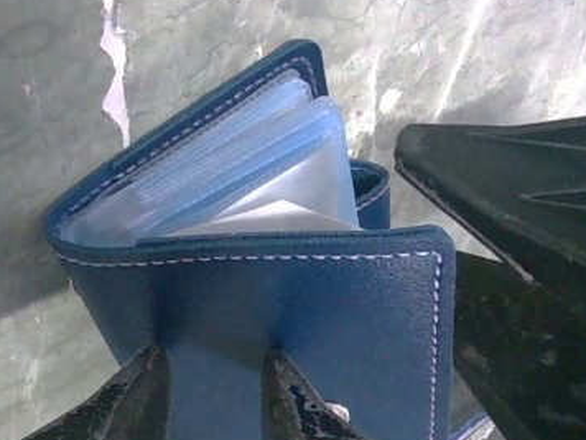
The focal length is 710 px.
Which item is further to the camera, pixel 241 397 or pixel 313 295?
pixel 241 397

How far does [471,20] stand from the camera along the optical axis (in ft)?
0.71

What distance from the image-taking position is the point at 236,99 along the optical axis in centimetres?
16.2

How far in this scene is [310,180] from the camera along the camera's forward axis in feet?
0.51

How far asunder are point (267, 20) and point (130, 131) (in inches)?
1.60

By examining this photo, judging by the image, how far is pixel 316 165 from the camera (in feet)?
0.51

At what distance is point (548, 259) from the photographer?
159mm

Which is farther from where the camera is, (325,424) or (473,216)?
(473,216)

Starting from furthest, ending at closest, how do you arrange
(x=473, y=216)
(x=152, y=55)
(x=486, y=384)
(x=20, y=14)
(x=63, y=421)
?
(x=486, y=384), (x=473, y=216), (x=152, y=55), (x=20, y=14), (x=63, y=421)

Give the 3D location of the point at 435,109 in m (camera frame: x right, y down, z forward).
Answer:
(0.043, -0.033, 0.224)

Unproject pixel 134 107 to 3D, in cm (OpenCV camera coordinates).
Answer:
(-3.3, -2.3, 14.9)

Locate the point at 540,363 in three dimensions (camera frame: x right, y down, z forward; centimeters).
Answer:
(6.8, 3.9, 19.7)

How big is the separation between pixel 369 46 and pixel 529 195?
56mm

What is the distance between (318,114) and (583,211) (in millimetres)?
67

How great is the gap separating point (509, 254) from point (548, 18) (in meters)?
0.11

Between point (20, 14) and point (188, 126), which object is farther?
point (188, 126)

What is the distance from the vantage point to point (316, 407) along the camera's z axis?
0.10 m

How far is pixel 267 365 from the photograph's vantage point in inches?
5.11

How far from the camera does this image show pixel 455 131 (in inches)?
7.52

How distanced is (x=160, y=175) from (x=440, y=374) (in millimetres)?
71

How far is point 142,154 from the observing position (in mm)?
151

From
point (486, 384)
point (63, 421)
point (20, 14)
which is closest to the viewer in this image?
point (63, 421)

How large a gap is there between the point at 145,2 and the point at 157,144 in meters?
0.03
